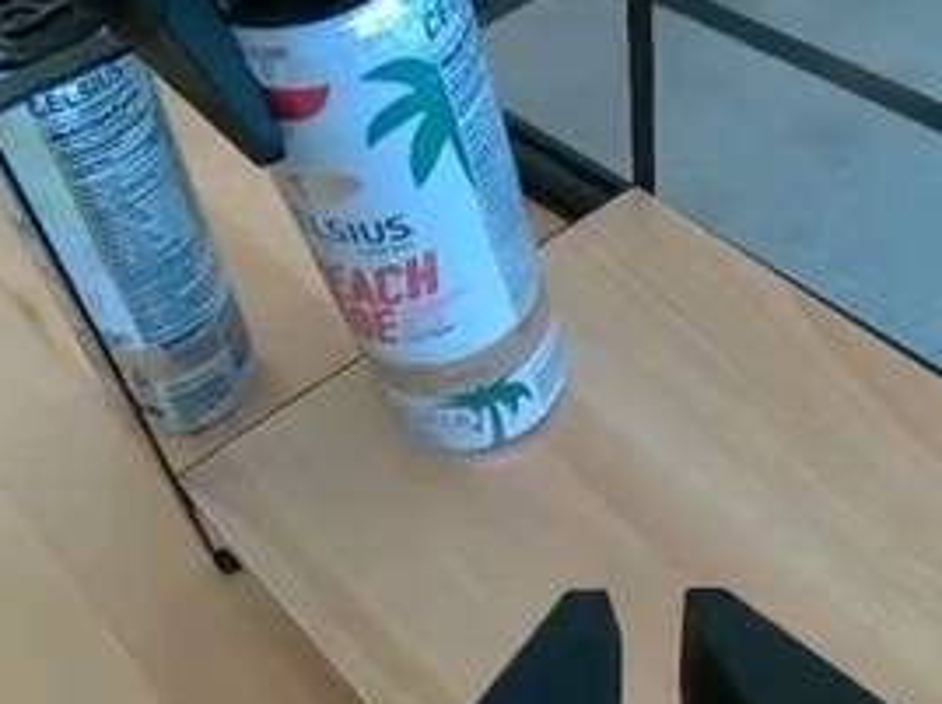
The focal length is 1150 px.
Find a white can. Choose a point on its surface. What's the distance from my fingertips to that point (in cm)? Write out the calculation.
Where the fingertips would meet: at (662, 649), depth ≈ 10.9 cm
White can: at (418, 159), depth ≈ 25.0 cm
Forward = object depth - fingertip depth = 25.0 - 10.9 = 14.1 cm
Right of the fingertips ≈ -4.0 cm
Down from the fingertips ≈ -8.3 cm
Total distance = √(forward² + right² + down²) = √(14.1² + (-4.0)² + (-8.3)²) = 16.8 cm
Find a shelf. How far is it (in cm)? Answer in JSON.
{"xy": [901, 520], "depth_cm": 32.4}
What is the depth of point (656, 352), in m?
0.37
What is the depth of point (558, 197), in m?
0.48
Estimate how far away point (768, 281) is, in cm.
38.9
